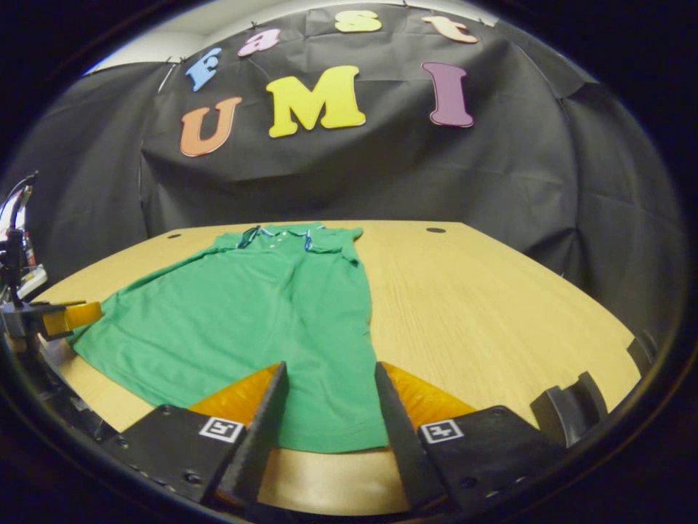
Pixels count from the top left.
Q1. How distant is the surface at <221, 115> from the surface at <299, 106>? Use mm.
A1. 361 millimetres

Q2. I want to know how far the surface at <276, 319> is from the camera. Use mm.
A2. 227 millimetres

Q3. Which one is more in the foreground, the surface at <512, 180> or the surface at <221, 115>?
A3. the surface at <512, 180>

Q4. Who is nearer to the camera, the surface at <398, 276> or the surface at <299, 106>?
A4. the surface at <398, 276>

Q5. What distance separates the surface at <510, 246> from the camera? Use mm.
A5. 629 millimetres

Q6. distance from camera to the surface at <398, 143>? Use mm.
A6. 634 millimetres

Q7. Give the 3D distance separating the surface at <276, 319> and the surface at <512, 180>. Use mm.
A7. 790 millimetres

